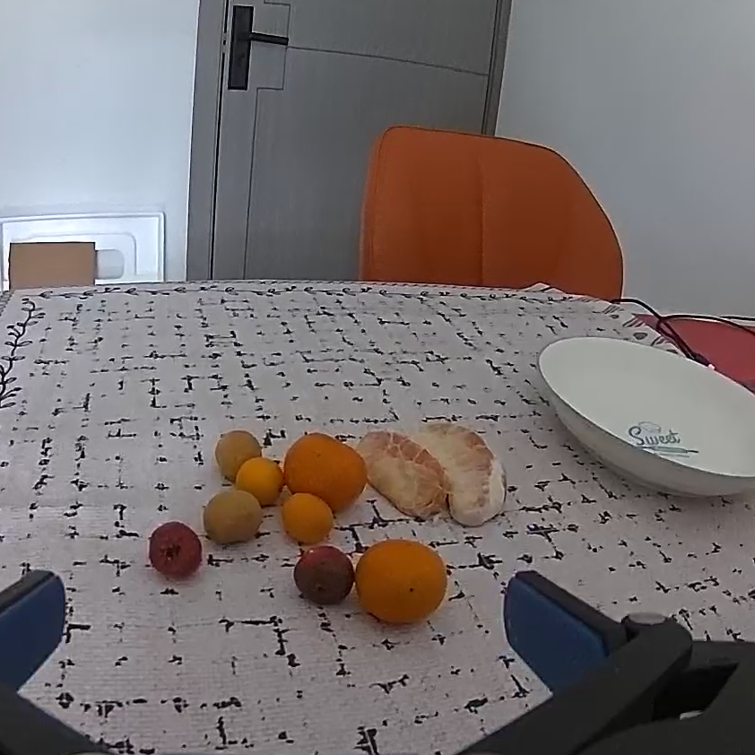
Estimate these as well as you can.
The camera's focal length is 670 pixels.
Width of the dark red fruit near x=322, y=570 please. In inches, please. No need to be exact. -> 1 in
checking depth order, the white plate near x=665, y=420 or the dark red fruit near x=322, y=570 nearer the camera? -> the dark red fruit
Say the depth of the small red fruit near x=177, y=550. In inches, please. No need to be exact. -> 11 in
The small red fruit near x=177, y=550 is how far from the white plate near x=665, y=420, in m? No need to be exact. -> 0.39 m
